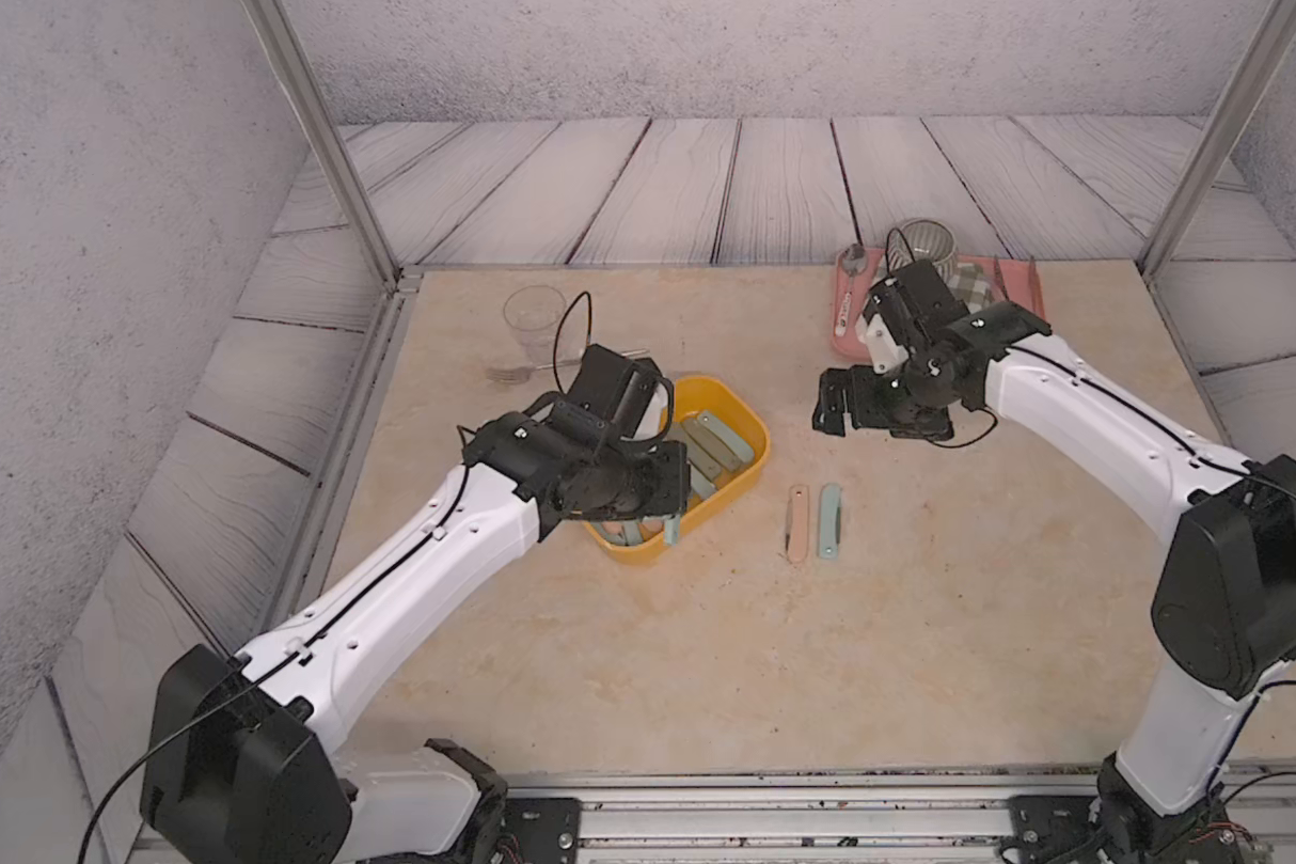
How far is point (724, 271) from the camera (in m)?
1.246
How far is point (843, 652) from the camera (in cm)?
86.6
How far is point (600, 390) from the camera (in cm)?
61.8
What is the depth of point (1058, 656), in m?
0.859
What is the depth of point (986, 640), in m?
0.874
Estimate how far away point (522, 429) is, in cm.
57.3
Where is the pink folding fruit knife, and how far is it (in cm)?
(796, 531), 95.1 cm
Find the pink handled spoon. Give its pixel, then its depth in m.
(853, 256), 1.231 m
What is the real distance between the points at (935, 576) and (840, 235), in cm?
53.2
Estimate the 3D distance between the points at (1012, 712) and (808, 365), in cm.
48.6
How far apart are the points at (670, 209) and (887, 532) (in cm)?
55.2
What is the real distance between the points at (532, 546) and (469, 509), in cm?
5.6
